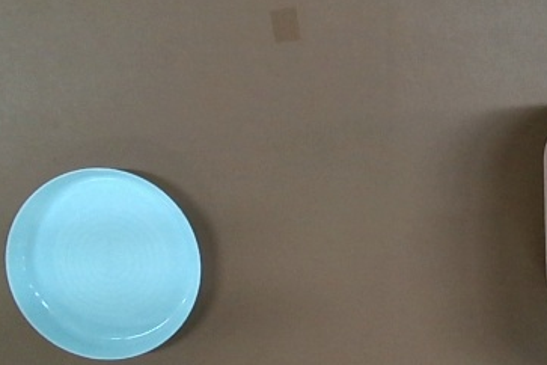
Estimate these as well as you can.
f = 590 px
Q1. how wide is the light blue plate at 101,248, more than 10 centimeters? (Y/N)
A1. Y

